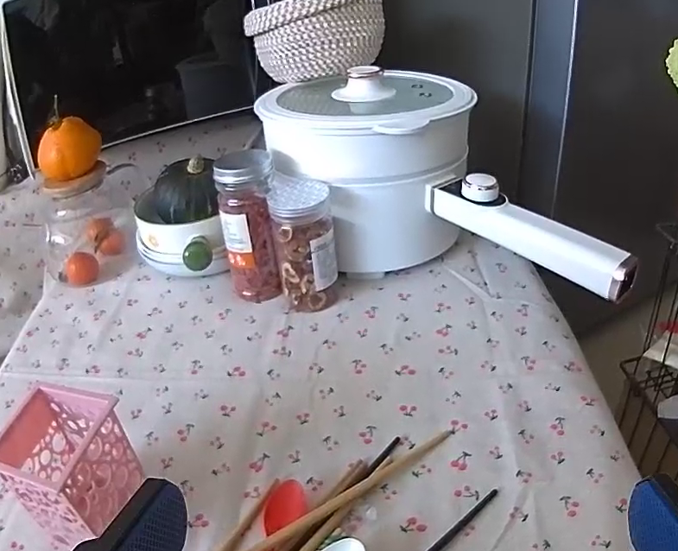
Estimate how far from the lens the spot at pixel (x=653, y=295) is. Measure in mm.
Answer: 957 millimetres from the camera.
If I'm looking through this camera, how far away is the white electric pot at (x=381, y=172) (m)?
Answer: 0.491 metres from the camera.
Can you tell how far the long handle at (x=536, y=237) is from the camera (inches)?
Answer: Roughly 16.9 inches.
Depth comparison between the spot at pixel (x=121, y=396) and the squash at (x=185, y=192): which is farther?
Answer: That's the squash at (x=185, y=192).
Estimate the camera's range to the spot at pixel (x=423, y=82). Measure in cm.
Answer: Its depth is about 58.7 centimetres.
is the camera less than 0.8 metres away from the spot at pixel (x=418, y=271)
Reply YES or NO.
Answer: YES.
